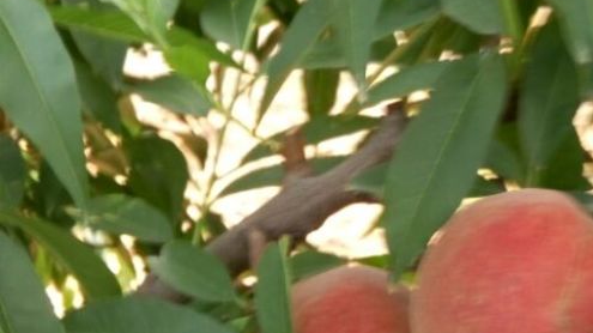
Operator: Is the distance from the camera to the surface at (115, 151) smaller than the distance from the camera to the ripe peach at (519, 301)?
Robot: No
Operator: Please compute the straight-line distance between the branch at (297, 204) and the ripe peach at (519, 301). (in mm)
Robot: Roughly 104 mm
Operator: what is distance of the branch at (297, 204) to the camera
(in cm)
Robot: Roughly 59.9 cm
